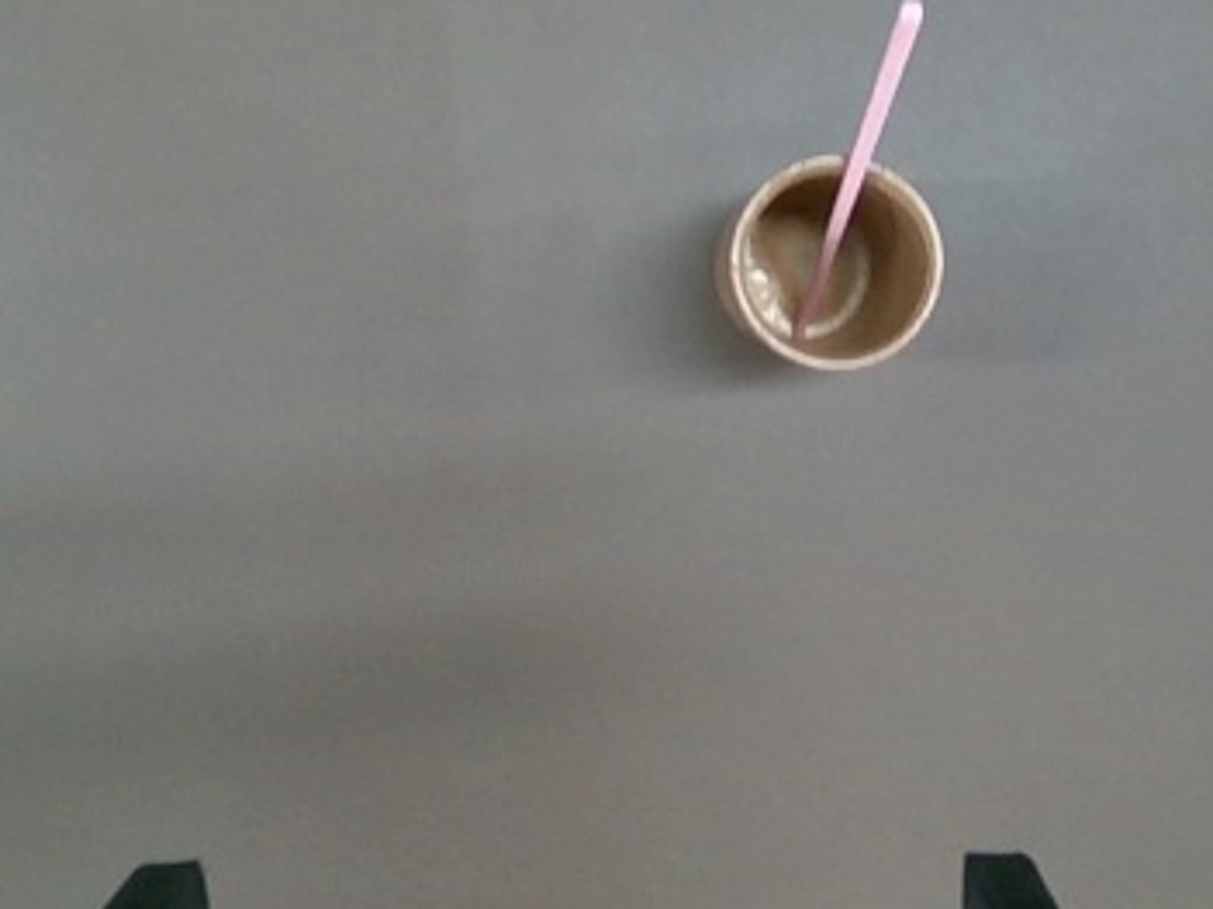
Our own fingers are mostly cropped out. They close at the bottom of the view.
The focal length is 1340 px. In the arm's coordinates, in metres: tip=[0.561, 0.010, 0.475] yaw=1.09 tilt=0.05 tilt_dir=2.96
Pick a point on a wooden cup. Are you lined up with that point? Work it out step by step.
Wooden cup: pixel (900, 298)
Spot straight below the gripper: (660, 460)
Error right in the image ≈ 0.105 m
Error up in the image ≈ 0.075 m
Image right, in the arm's axes = (cos(yaw), sin(yaw)) = (cos(1.09), sin(1.09)) = (0.462, 0.887)
Image up, in the arm's axes = (-sin(yaw), cos(yaw)) = (-0.887, 0.462)
Move = error right × image right + error up × image up = 0.105 × (0.462, 0.887) + 0.075 × (-0.887, 0.462) = (-0.018, 0.128) m
New position = tip + move = (0.561, 0.010) + (-0.018, 0.128) = (0.543, 0.138) m
Length of the move = √((-0.018)² + 0.128²) = 0.129 m
Lined up (within 0.02 m)? 0.129 ≥ 0.02, so no
